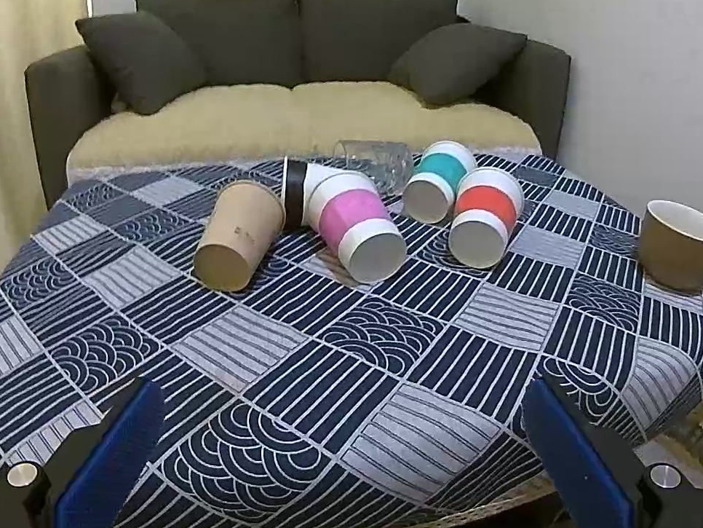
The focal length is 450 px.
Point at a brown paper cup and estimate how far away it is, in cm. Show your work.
Position in the image: (239, 236)
Endpoints: (207, 223), (268, 250)
Span in pixels = √((268 - 207)² + (250 - 223)²) = 67 px
Physical span ≈ 5.6 cm
Depth = focal length · physical span / span in pixels = 450 · 5.6 / 67 = 37.6 cm
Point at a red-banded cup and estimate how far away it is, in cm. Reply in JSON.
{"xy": [485, 215], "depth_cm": 39.0}
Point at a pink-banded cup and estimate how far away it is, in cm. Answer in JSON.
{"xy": [356, 225], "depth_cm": 36.9}
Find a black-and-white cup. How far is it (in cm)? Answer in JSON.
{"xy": [299, 196], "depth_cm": 43.1}
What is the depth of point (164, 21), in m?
1.149
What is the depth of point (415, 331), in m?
0.332
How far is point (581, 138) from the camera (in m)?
1.006
